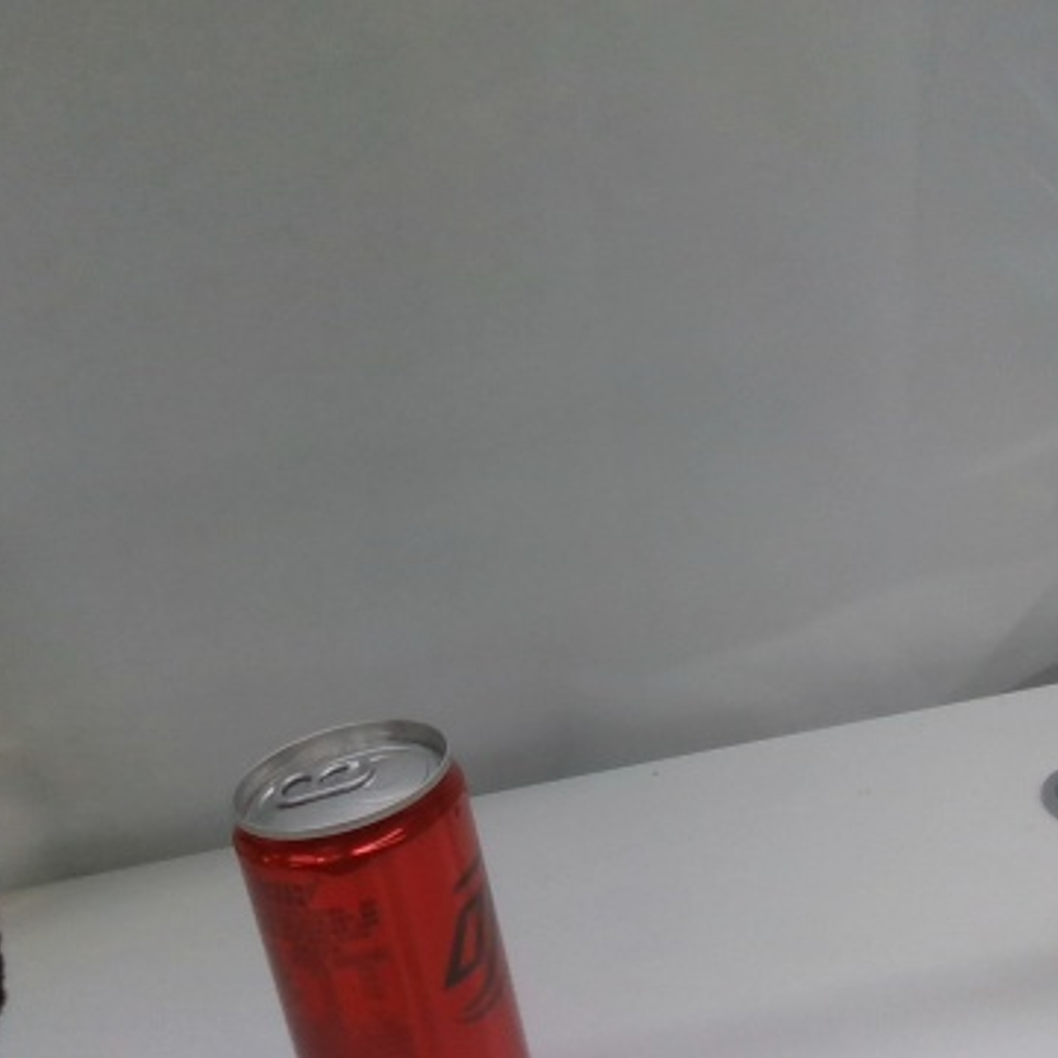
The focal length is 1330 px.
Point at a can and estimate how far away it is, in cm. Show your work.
Position in the image: (377, 900)
Edge pixels: (259, 932), (486, 879)
Size in pixels = sqrt((486 - 259)^2 + (932 - 879)^2) = 233 px
Actual size ≈ 5.4 cm
Distance = focal length * actual size / size in pixels = 1330 * 5.4 / 233 = 30.8 cm
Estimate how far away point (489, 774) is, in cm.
64.3
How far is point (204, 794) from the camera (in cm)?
63.6
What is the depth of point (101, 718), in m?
0.621
